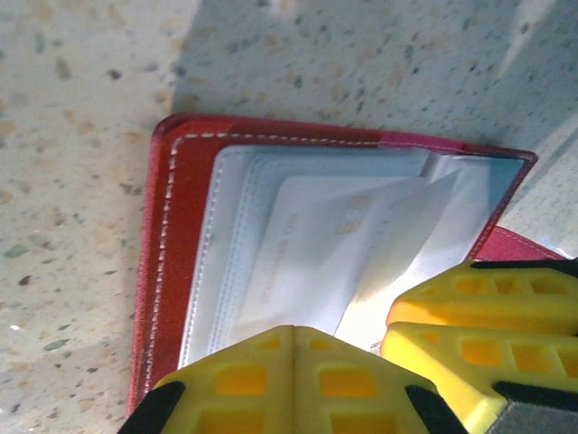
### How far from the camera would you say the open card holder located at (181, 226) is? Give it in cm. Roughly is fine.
7 cm, roughly.

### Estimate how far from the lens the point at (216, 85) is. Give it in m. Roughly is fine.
Estimated at 0.07 m.

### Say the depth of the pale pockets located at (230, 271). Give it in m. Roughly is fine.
Looks like 0.09 m.

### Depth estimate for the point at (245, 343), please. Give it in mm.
Approximately 79 mm.

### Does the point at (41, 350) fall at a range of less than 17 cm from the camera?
yes

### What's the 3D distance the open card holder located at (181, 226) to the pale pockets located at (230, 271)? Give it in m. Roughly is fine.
I'd say 0.02 m.

